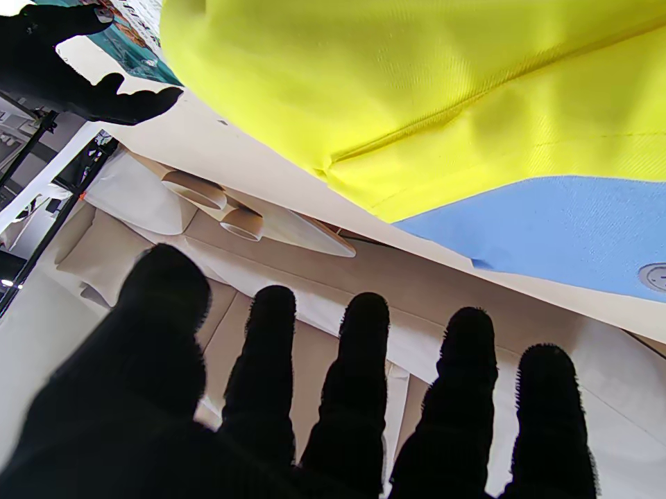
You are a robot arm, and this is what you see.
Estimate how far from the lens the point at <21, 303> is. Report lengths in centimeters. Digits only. 97.6
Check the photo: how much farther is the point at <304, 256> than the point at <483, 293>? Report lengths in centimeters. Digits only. 17.4
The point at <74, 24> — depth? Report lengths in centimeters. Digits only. 34.6
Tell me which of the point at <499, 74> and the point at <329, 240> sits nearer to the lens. point at <499, 74>
